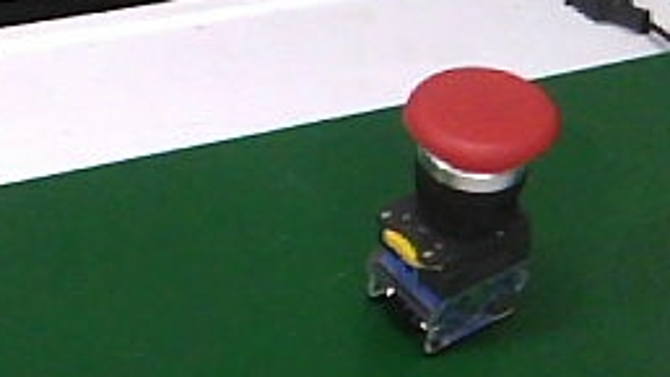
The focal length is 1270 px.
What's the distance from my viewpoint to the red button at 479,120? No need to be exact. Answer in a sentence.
The red button at 479,120 is at a depth of 31 cm.
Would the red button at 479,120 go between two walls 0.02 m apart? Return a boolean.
False
